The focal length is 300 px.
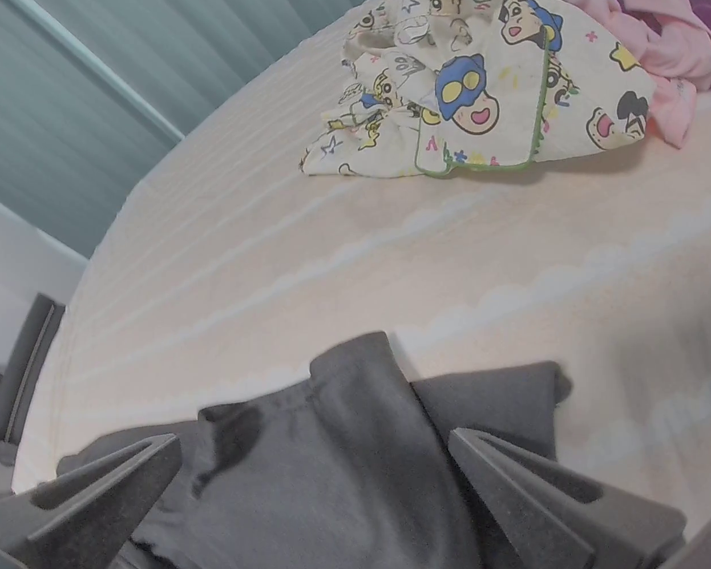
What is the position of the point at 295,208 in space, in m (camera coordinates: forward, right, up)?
(0.283, -0.057, 0.076)

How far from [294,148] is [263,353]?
280mm

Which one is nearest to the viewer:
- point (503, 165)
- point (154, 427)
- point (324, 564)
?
point (324, 564)

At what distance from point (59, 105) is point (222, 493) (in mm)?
1986

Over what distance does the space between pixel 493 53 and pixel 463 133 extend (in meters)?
0.05

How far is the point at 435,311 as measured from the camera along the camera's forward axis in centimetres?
16.1

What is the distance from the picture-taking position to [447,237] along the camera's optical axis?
0.18 meters

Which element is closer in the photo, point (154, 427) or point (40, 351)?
point (154, 427)

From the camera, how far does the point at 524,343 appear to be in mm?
131

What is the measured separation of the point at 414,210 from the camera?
206mm

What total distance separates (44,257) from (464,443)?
2.84 metres

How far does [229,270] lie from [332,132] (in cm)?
17.6

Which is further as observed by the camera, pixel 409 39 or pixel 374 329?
pixel 409 39

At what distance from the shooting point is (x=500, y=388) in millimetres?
115

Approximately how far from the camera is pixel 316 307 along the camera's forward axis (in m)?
0.20

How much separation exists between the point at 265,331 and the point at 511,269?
17.0cm

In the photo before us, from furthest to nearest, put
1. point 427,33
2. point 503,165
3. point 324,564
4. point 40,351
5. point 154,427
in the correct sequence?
point 40,351 → point 154,427 → point 427,33 → point 503,165 → point 324,564

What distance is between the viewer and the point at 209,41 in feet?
3.21

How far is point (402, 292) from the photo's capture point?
0.18m

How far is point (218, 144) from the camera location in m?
0.62

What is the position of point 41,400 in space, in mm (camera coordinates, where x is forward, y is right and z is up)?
(502, -856, -326)

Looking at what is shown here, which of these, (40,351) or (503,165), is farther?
(40,351)

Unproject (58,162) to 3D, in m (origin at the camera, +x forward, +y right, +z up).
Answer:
(1.168, -1.771, 0.774)
